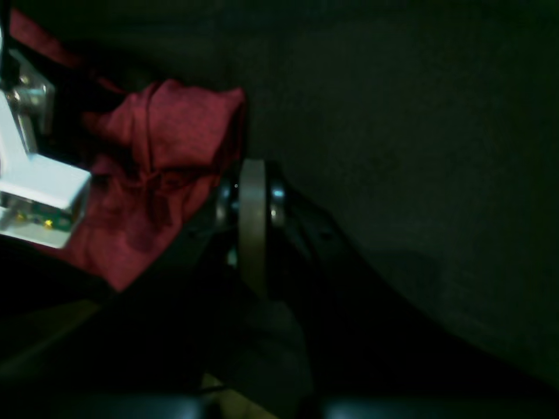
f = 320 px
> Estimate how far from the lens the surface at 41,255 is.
Measured from the camera, the surface at 41,255 is 30.7 centimetres away.
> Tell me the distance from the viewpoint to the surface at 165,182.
Along the camera's viewing axis, the surface at 165,182 is 21.4 centimetres out.
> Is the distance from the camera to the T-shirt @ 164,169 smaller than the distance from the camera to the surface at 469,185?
no
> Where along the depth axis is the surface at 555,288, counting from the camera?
In camera coordinates, the surface at 555,288 has a depth of 16.3 centimetres.
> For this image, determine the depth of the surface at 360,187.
The distance from the camera to the surface at 360,187 is 19.4 centimetres.
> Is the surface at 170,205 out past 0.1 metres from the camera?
yes
